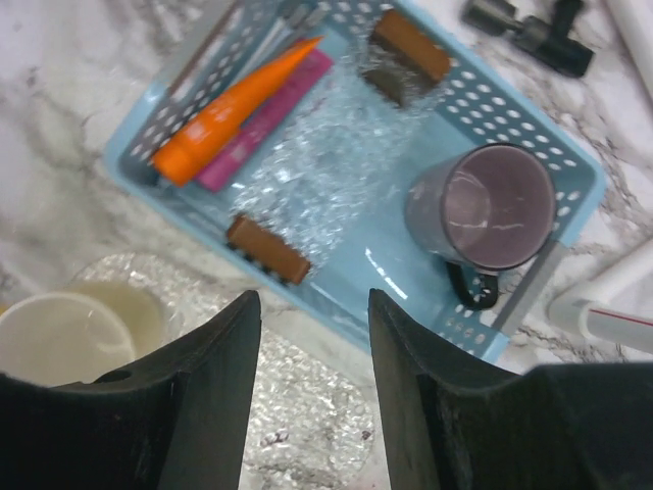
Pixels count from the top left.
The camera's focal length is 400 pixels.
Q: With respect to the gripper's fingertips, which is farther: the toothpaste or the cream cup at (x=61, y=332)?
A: cream cup
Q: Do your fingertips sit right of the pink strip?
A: Yes.
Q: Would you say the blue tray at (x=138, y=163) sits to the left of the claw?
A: Yes.
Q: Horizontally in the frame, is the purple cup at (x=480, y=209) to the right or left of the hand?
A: right
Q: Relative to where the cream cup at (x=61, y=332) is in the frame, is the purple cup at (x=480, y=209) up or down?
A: up
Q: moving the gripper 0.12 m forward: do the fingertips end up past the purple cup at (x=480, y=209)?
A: No.
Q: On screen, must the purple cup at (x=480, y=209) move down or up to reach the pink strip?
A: up
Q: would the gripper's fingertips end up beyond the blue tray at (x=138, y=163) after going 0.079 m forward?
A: No.
